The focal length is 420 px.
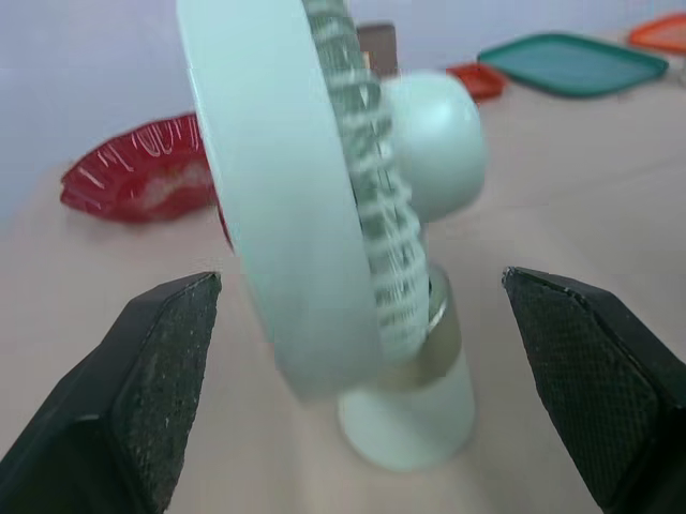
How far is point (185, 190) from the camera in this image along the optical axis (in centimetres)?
41.5

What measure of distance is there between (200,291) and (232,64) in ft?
0.15

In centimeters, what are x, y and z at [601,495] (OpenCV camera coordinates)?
(4.2, 3.9, 6.7)

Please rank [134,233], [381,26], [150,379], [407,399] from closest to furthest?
[150,379] → [407,399] → [134,233] → [381,26]

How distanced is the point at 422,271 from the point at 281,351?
0.04 meters

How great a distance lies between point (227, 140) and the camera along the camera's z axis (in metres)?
0.07

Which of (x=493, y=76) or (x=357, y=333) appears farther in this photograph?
(x=493, y=76)

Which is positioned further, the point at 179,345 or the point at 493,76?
the point at 493,76

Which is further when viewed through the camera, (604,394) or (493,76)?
(493,76)

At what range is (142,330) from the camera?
0.218ft

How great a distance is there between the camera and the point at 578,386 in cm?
7.3

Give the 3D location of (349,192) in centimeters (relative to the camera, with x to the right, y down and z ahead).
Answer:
(0.1, -1.1, 7.5)

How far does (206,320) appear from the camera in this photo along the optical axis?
3.60 inches

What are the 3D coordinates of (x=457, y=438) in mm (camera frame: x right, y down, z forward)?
(61, 96, 220)

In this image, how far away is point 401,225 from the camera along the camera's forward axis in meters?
0.09

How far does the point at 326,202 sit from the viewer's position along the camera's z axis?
0.07 meters

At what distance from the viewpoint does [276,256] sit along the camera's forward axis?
6.9 cm

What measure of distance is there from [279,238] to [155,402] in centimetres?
3.2

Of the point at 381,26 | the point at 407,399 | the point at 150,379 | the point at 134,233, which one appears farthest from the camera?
the point at 381,26

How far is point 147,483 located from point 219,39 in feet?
0.24

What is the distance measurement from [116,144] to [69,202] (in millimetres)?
132

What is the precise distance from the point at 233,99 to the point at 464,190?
8.7cm

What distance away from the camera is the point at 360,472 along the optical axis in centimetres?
22.2
